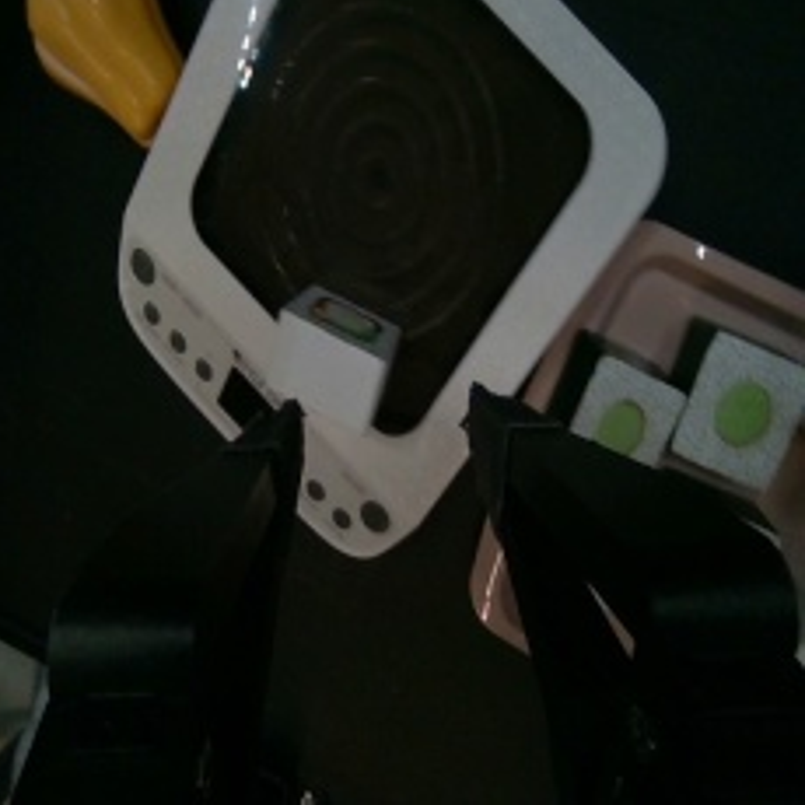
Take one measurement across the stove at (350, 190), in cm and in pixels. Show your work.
Actual size: about 17.6 cm
Edges: (184, 73), (552, 334)
Size in pixels = sqrt((552 - 184)^2 + (334 - 73)^2) = 451 px
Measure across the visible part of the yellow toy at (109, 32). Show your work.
Actual size: about 5.4 cm
Edges: (41, 57), (163, 13)
Size in pixels = sqrt((163 - 41)^2 + (57 - 13)^2) = 130 px
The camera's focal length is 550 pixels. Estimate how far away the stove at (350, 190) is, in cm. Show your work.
Depth = focal length * actual size / size in pixels = 550 * 17.6 / 451 = 21.5 cm
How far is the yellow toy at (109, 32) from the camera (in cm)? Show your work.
Depth = focal length * actual size / size in pixels = 550 * 5.4 / 130 = 22.8 cm
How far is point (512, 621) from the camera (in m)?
0.259
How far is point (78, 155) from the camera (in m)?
0.278
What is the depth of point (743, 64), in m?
0.192
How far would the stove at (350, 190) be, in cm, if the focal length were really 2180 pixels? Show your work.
Depth = focal length * actual size / size in pixels = 2180 * 17.6 / 451 = 85.1 cm
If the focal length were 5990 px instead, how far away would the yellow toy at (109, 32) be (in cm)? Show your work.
Depth = focal length * actual size / size in pixels = 5990 * 5.4 / 130 = 248.8 cm
